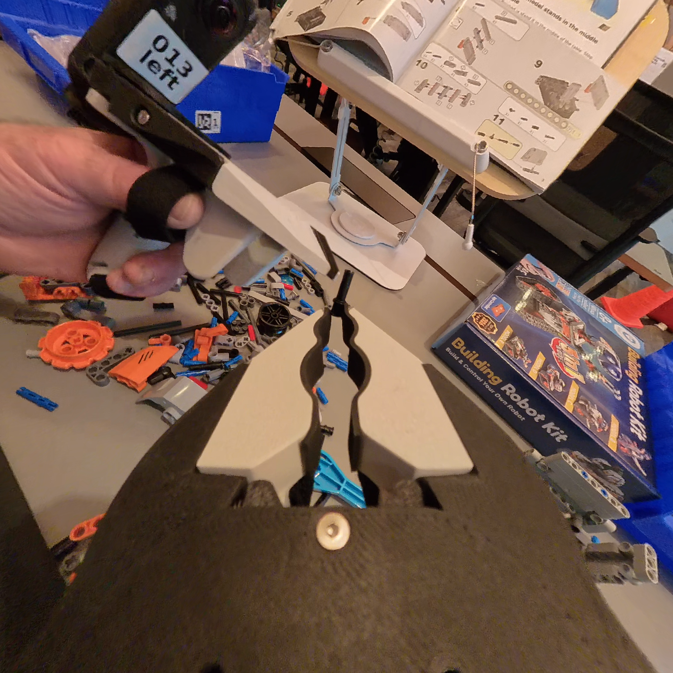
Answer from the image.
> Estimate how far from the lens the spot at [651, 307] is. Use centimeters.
231.3
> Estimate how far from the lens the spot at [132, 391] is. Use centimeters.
20.4
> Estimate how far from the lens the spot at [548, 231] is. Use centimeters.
112.7
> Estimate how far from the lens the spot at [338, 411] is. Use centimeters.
25.2
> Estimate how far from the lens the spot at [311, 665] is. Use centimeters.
3.6
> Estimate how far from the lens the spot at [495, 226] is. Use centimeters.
123.4
